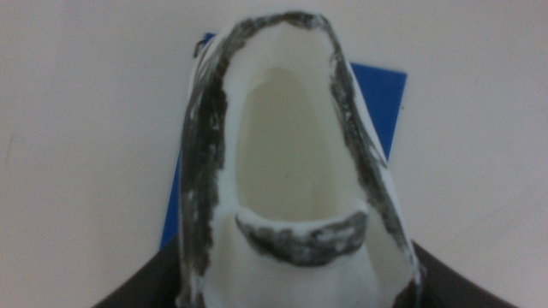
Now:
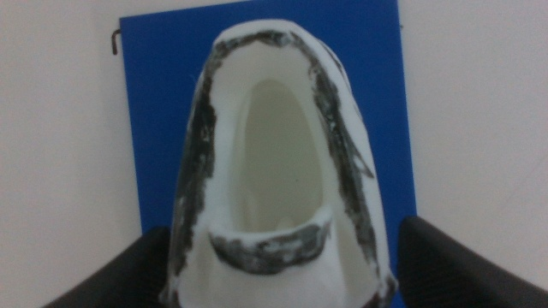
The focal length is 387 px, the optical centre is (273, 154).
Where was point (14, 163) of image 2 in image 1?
[81, 113]
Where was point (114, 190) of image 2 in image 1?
[154, 161]
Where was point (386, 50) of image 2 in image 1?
[386, 134]
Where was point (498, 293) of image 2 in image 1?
on the gripper
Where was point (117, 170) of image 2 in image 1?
[162, 147]
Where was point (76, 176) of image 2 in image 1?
[128, 140]
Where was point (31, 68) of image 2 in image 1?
[121, 46]
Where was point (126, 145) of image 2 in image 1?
[175, 131]
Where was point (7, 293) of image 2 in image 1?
[37, 209]
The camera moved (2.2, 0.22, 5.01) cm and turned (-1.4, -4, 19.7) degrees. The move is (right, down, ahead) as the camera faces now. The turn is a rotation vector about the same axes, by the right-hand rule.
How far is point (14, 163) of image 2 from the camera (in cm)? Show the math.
Match in image 1: (81, 113)
Lens distortion: small
With the camera's turn undone = (81, 113) rotated by (1.4, 4, -19.7) degrees = (109, 166)
Parallax in x = 109 - 14 = 95 px
Pixels from centre = 109 - 273 = -164 px
Depth = (focal length × move right - pixels from centre × move ahead) / parallax = (387 × 2.2 - (-164) × 5.01) / 95 = (851.4 - (-821.64)) / 95 = 1673.04 / 95 = 17.6 cm
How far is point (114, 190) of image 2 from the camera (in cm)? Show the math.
Match in image 1: (154, 161)
Lens distortion: small
With the camera's turn undone = (154, 161) rotated by (1.4, 4, -19.7) degrees = (190, 186)
Parallax in x = 190 - 114 = 76 px
Pixels from centre = 190 - 273 = -83 px
Depth = (focal length × move right - pixels from centre × move ahead) / parallax = (387 × 2.2 - (-83) × 5.01) / 76 = (851.4 - (-415.83)) / 76 = 1267.23 / 76 = 16.7 cm
